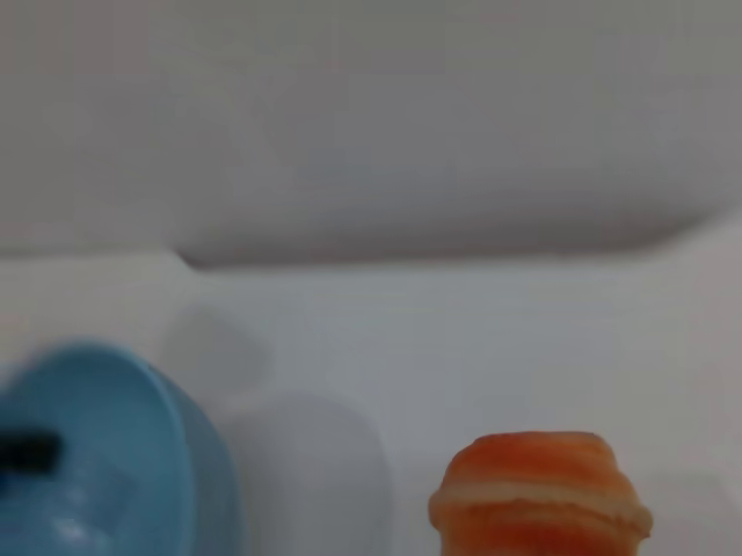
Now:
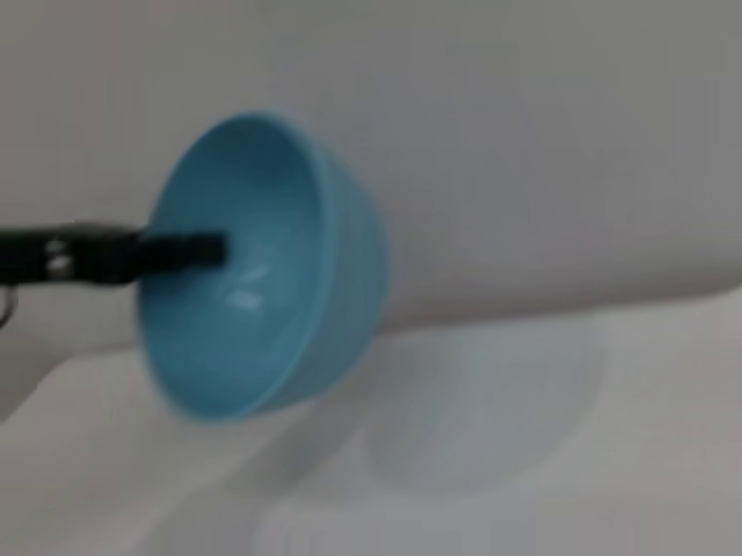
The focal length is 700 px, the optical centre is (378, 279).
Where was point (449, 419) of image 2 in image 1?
[340, 404]
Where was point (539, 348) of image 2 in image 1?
[436, 325]
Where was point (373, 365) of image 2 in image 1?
[257, 329]
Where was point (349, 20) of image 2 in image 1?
out of view
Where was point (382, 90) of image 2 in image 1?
[267, 30]
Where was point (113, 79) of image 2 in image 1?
out of view
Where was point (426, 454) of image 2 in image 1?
[315, 444]
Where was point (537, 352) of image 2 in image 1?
[433, 330]
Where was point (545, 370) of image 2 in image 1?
[441, 352]
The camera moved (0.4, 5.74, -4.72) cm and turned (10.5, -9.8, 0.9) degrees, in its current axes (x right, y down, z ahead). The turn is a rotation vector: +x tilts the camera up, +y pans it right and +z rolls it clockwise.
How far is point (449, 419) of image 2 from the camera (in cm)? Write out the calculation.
Same point in image 1: (340, 404)
Lens distortion: small
Without the rotation = (340, 404) rotated by (-10.5, 9.8, -0.9) degrees = (465, 544)
Parallax in y = 544 - 419 = 125 px
Pixels from centre = 544 - 279 = 265 px
Depth = (focal length × move down - pixels from centre × move ahead) / parallax = (700 × 5.74 - 265 × (-4.72)) / 125 = (4018 - (-1250.8)) / 125 = 5268.8 / 125 = 42.2 cm
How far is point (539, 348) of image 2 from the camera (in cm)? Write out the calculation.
Same point in image 1: (436, 325)
Lens distortion: small
Without the rotation = (436, 325) rotated by (-10.5, 9.8, -0.9) degrees = (565, 459)
Parallax in y = 459 - 348 = 111 px
Pixels from centre = 459 - 279 = 180 px
Depth = (focal length × move down - pixels from centre × move ahead) / parallax = (700 × 5.74 - 180 × (-4.72)) / 111 = (4018 - (-849.6)) / 111 = 4867.6 / 111 = 43.9 cm
